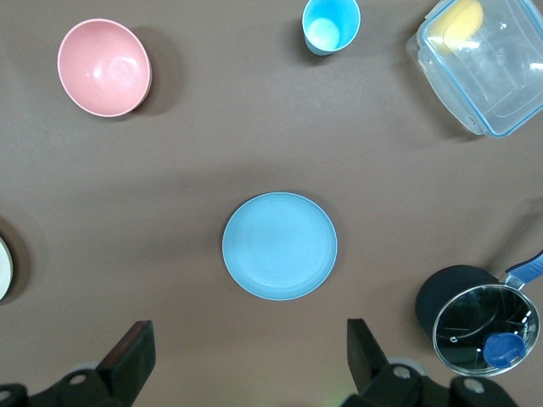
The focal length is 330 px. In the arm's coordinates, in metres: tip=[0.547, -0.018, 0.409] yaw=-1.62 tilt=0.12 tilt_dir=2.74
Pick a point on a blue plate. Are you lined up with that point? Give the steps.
Blue plate: pixel (280, 239)
Going straight down, the gripper lands at: (274, 185)
Offset right in the image ≈ 0.010 m
Offset up in the image ≈ -0.098 m
Image right, in the arm's axes = (cos(yaw), sin(yaw)) = (cos(-1.62), sin(-1.62)) = (-0.049, -0.999)
Image up, in the arm's axes = (-sin(yaw), cos(yaw)) = (0.999, -0.049)
Move = offset right × image right + offset up × image up = 0.010 × (-0.049, -0.999) + (-0.098) × (0.999, -0.049) = (-0.098, -0.005) m
New position = tip + move = (0.547, -0.018) + (-0.098, -0.005) = (0.449, -0.023) m
Length of the move = √((-0.098)² + (-0.005)²) = 0.098 m
Lined up (within 0.02 m)? 0.098 ≥ 0.02, so no
